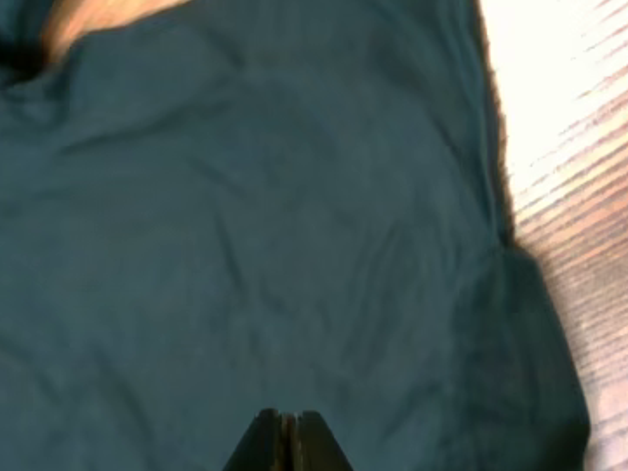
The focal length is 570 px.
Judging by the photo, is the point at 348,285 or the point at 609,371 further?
the point at 348,285

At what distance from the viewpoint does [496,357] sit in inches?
8.78

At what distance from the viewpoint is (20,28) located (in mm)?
258

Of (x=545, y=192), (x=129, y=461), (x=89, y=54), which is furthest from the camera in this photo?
(x=129, y=461)

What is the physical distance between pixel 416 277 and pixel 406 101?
0.069m

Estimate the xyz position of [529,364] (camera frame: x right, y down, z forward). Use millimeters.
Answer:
(82, 49, 219)

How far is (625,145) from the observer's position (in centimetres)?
19.7

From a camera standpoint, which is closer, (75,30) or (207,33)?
(207,33)

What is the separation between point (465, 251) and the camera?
221 mm

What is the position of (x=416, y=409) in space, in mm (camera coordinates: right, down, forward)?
(43, 73, 239)

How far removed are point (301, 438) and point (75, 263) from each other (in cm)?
24.6

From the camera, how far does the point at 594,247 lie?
0.675 ft

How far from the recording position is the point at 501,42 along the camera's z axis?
204 mm

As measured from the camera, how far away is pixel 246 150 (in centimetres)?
24.7

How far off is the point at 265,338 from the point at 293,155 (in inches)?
3.34

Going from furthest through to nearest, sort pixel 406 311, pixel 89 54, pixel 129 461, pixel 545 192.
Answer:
pixel 129 461 → pixel 89 54 → pixel 406 311 → pixel 545 192

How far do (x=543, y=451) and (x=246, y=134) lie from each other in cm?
17.6

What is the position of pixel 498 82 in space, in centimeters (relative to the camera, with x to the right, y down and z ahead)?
(6.6, -5.5, 20.7)

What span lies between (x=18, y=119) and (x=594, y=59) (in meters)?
0.261

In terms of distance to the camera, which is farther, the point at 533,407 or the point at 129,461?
the point at 129,461

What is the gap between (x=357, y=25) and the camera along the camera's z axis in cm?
22.0

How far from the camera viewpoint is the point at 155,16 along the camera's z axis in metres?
0.251

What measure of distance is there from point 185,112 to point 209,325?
0.101 m
